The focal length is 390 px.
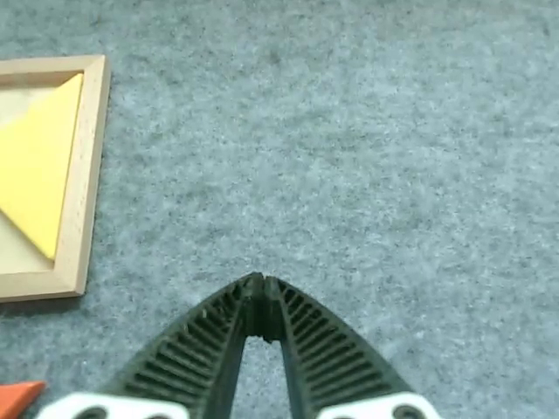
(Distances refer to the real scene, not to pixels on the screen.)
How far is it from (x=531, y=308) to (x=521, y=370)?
0.084 feet

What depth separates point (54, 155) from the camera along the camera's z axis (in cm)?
17.5

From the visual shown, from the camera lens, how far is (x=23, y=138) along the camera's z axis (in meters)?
0.178

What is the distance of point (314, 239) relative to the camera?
6.75 inches

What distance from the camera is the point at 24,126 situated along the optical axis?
7.10 inches

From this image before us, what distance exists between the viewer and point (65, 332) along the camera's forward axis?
0.154 metres

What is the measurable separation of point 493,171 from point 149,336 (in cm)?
16.9

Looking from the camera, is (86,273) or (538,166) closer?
(86,273)

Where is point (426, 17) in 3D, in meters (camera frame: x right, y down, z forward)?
(0.079, -0.111, 0.228)

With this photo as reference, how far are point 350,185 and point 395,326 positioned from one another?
64 millimetres

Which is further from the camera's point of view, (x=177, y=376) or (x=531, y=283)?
(x=531, y=283)

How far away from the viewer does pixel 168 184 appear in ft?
0.591

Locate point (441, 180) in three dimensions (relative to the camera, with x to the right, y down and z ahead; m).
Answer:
(0.071, -0.014, 0.184)

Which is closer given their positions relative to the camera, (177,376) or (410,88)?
(177,376)

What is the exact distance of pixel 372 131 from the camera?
19.5 cm

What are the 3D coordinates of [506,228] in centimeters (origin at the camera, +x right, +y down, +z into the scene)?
(9.6, 0.8, 17.5)

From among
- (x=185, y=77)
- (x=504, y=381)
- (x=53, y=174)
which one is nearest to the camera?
(x=504, y=381)

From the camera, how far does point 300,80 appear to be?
206 mm

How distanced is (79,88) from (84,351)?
12.1cm

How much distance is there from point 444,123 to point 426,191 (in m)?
0.041

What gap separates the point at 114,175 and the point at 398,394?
0.155 meters

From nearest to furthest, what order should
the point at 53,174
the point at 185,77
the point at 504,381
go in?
1. the point at 504,381
2. the point at 53,174
3. the point at 185,77

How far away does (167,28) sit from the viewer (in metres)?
0.220
